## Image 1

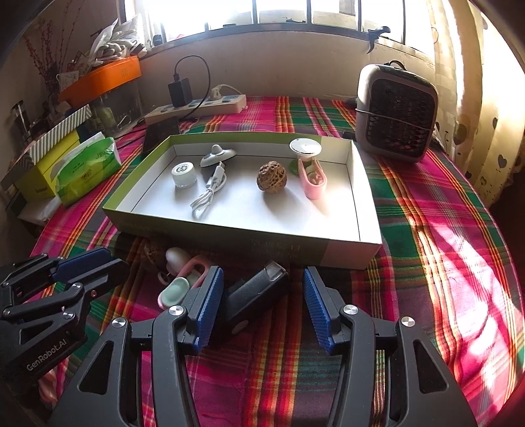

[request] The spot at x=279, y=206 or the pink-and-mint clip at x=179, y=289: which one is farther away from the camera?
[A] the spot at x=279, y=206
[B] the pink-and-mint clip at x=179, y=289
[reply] [A] the spot at x=279, y=206
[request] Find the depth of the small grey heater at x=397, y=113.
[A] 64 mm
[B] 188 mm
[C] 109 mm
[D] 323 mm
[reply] [B] 188 mm
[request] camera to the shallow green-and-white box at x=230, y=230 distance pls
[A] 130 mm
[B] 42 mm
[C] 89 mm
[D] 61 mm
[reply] [A] 130 mm
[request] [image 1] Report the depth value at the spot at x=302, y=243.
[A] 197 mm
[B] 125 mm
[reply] [B] 125 mm
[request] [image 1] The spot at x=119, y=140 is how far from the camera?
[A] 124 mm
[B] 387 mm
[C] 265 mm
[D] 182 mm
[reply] [B] 387 mm
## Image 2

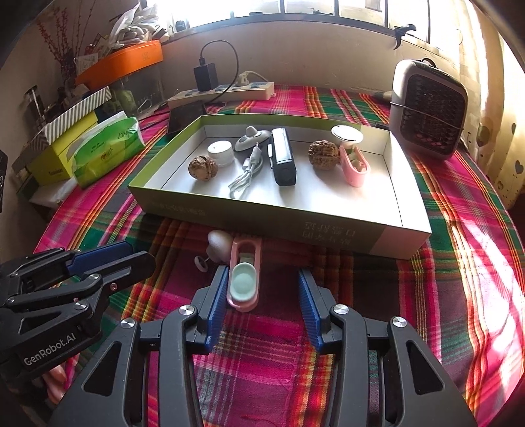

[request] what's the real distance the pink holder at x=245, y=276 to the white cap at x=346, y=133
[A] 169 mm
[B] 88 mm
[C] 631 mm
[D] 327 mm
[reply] [A] 169 mm
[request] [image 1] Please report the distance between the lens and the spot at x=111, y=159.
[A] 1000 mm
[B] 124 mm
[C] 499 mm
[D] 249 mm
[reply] [D] 249 mm
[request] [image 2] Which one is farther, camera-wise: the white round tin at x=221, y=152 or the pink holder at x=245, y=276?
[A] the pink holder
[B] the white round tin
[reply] [B] the white round tin
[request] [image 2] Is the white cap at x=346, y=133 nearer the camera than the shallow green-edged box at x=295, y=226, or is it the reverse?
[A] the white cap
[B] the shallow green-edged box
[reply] [B] the shallow green-edged box
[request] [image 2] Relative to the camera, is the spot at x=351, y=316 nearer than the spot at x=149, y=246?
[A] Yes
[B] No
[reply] [A] Yes
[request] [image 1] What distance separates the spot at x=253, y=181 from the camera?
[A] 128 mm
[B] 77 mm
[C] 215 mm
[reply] [C] 215 mm
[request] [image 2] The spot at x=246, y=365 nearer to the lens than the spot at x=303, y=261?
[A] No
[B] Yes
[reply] [B] Yes
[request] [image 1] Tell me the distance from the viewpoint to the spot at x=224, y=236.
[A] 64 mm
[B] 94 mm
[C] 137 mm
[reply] [C] 137 mm
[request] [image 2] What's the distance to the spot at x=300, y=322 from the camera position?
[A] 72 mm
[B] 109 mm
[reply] [B] 109 mm
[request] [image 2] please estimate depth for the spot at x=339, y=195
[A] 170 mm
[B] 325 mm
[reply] [A] 170 mm
